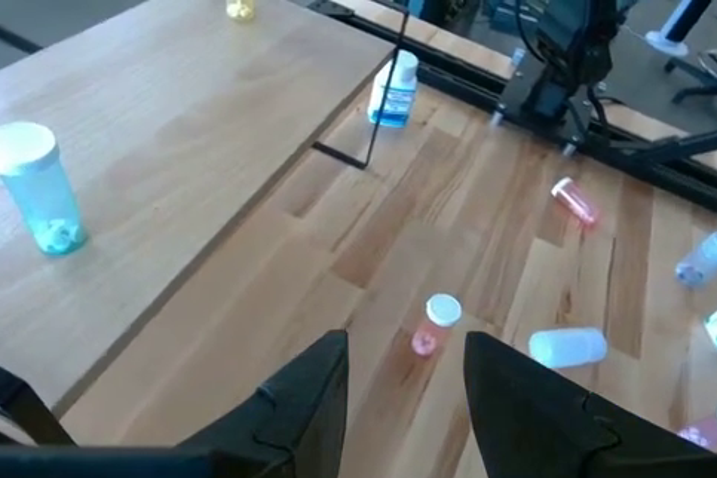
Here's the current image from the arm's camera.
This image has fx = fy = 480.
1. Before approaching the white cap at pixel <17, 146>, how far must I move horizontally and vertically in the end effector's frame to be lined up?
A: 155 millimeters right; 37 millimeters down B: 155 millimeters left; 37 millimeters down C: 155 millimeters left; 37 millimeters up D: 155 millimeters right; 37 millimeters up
C
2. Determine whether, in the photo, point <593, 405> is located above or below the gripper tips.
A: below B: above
A
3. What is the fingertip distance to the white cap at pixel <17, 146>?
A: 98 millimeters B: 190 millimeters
B
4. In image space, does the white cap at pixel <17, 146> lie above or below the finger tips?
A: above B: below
A
